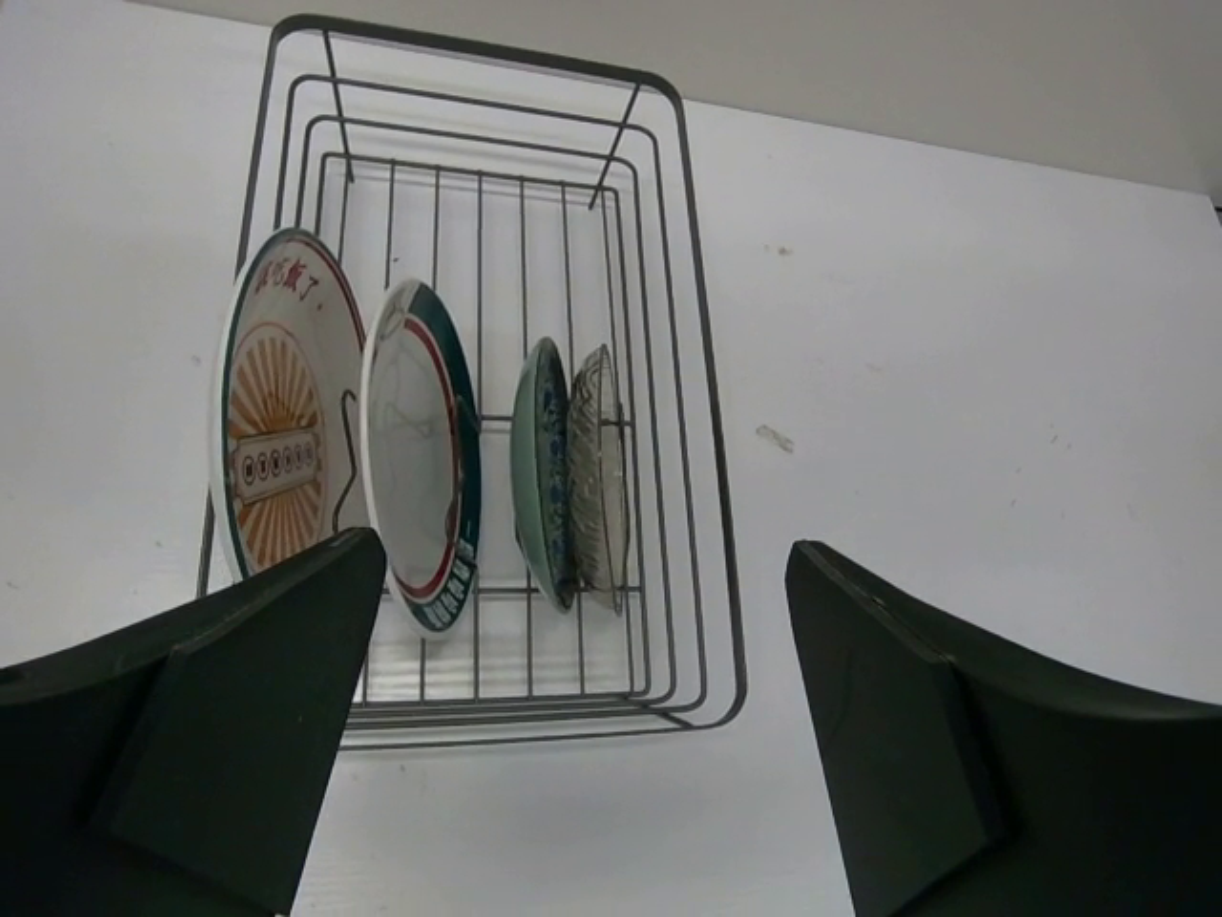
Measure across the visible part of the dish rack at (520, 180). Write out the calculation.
Real size ≈ 43.2 cm
Edge pixels: (445, 38), (523, 740)
Apparent size = √((523 − 445)² + (740 − 38)²) = 706 px
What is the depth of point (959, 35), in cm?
58.7
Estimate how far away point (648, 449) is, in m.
0.518
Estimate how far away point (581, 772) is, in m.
0.436
